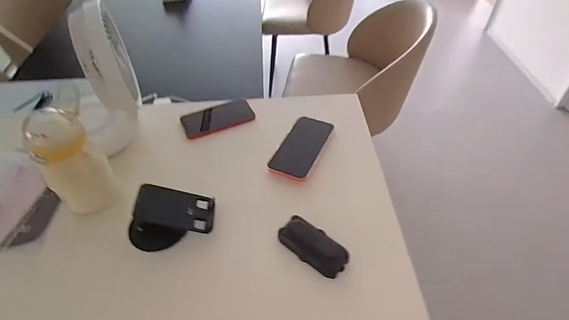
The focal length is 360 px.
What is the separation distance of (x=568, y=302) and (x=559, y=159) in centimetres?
78.3

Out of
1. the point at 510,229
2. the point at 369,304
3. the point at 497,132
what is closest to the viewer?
the point at 369,304

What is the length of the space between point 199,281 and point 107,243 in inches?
7.07

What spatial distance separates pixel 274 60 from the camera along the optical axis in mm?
2559

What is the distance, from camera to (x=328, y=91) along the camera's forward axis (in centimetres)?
178.0

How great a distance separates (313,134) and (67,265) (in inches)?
18.93

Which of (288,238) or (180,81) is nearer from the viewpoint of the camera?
(288,238)

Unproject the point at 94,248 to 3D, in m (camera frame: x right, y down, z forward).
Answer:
(-0.321, 0.150, 0.615)

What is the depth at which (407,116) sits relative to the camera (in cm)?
254.2

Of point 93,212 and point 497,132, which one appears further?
point 497,132

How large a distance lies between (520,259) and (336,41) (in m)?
1.79

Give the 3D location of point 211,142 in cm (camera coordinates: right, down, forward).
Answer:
(-14.8, -3.6, 73.0)

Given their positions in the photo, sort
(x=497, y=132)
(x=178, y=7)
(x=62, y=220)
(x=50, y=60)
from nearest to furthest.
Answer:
(x=62, y=220), (x=50, y=60), (x=178, y=7), (x=497, y=132)

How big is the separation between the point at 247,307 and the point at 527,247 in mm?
2078

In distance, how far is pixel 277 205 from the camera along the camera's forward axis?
0.65 meters

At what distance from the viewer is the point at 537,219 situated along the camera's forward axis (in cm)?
205.5

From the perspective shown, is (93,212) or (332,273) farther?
(93,212)

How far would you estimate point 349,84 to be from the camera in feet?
5.77

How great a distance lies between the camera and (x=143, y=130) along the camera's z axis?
720mm

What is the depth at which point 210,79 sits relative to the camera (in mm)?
1936

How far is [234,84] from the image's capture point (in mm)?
1996

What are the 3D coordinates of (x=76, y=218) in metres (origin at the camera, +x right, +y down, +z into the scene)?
(-0.340, 0.095, 0.593)

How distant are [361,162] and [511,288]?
196.0 cm
